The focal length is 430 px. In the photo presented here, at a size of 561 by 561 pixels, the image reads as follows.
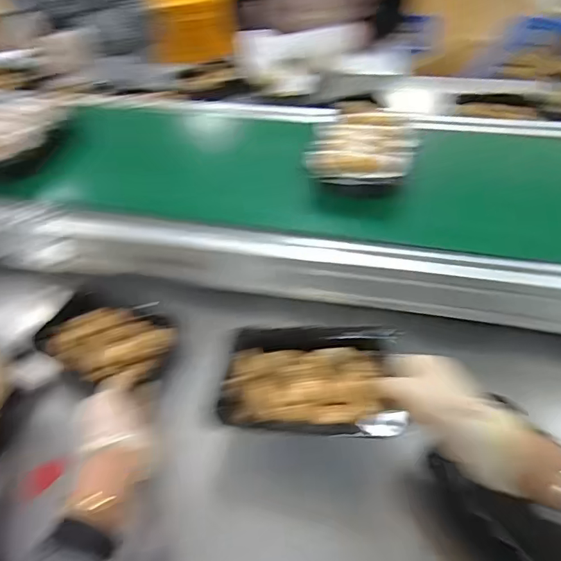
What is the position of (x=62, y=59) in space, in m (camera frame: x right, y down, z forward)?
(-0.629, -0.638, 1.254)

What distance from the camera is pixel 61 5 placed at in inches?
49.87

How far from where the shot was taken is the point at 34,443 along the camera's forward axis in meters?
0.556

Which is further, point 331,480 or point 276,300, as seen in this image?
point 276,300

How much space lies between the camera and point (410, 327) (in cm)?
66.6

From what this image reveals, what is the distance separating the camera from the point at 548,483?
311 mm

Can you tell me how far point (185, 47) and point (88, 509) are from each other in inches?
62.00

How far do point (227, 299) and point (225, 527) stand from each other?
0.322 meters

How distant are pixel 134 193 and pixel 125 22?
819 millimetres

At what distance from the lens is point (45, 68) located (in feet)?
4.016

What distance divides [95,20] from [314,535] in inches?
57.80

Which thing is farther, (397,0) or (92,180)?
(397,0)

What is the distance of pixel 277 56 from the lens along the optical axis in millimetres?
972

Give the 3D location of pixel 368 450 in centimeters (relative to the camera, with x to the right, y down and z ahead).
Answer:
(10.0, 19.2, 49.0)

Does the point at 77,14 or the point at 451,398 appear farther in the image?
the point at 77,14

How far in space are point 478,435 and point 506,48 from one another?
64.57 inches

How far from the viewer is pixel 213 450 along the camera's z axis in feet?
1.538

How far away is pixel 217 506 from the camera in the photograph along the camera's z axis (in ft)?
1.485

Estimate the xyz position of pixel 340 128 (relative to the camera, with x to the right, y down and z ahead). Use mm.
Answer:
(84, -213, 610)

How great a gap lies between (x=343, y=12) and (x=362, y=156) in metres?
0.840

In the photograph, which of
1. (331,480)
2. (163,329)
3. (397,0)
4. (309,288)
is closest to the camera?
(331,480)

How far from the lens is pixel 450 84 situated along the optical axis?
3.118 ft

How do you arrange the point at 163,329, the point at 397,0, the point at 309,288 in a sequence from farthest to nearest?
the point at 397,0, the point at 309,288, the point at 163,329
